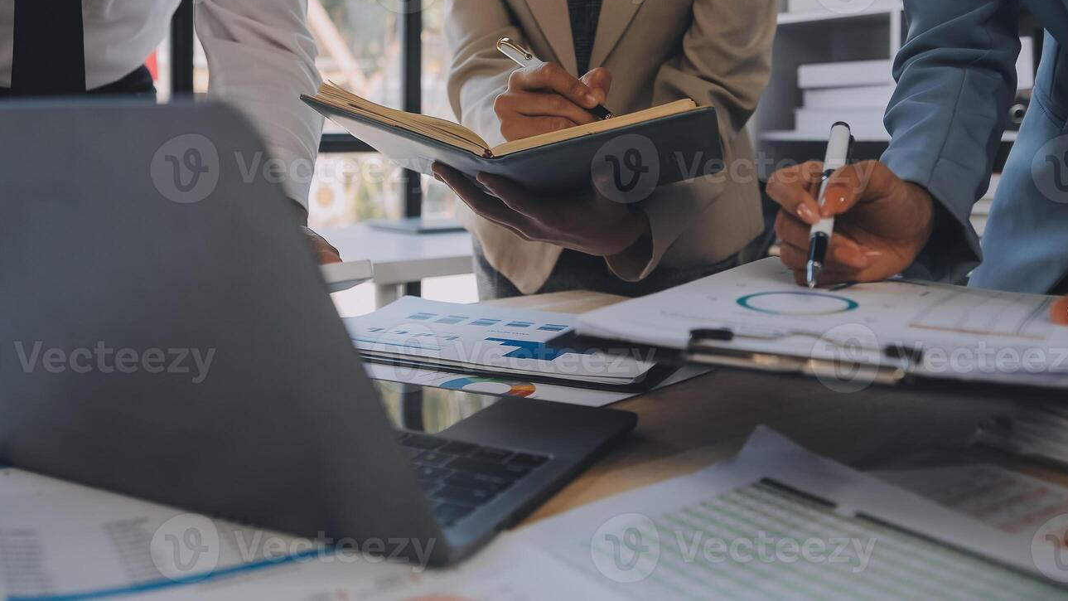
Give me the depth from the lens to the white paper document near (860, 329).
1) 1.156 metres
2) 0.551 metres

2

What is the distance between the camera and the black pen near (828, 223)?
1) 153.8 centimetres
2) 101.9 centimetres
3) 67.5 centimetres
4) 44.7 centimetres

3

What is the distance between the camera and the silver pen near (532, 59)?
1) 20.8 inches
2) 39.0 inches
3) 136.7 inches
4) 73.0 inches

2

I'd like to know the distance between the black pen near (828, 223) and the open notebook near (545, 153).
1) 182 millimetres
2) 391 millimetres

1

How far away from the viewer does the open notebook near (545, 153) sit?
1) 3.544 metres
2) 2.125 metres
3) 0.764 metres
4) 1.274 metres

3

